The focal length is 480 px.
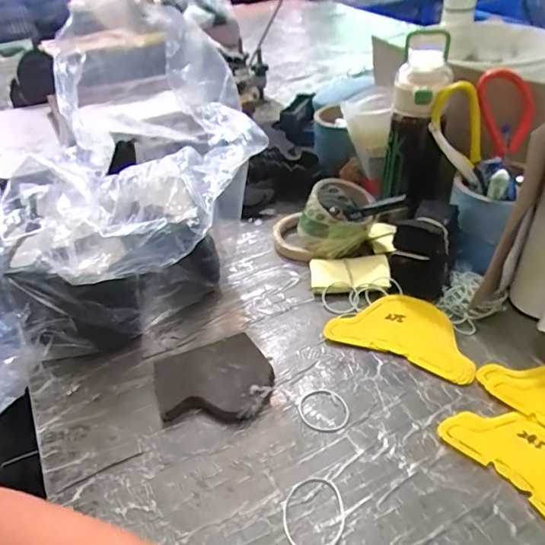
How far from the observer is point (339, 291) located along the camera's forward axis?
22.05 inches

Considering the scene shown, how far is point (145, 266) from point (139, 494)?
18.6cm

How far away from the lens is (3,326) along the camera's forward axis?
470 mm

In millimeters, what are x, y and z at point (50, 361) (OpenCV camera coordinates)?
(-232, 94, 502)

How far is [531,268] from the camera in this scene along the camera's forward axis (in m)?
0.504

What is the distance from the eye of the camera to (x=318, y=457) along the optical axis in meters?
0.410

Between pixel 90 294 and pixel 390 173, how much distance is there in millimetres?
397

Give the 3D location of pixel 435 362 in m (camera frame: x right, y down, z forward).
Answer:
(0.161, 0.089, 0.474)

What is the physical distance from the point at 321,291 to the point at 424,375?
15.2 cm

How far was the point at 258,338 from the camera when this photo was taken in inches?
20.40

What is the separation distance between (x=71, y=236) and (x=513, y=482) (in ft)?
1.407

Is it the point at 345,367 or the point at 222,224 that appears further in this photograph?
the point at 222,224

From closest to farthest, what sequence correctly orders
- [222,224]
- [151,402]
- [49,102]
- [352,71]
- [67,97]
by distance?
[67,97] → [151,402] → [222,224] → [49,102] → [352,71]

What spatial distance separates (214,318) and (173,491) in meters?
0.201

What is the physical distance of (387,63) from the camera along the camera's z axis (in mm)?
710

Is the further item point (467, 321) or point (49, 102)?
point (49, 102)

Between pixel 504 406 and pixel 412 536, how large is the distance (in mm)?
153

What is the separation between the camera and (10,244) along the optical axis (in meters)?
0.482

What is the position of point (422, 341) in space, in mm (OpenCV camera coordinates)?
(156, 71, 497)

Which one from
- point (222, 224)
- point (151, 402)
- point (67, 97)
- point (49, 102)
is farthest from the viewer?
point (49, 102)

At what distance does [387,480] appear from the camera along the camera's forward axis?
1.281ft

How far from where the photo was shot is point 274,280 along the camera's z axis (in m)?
0.597

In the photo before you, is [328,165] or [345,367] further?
[328,165]
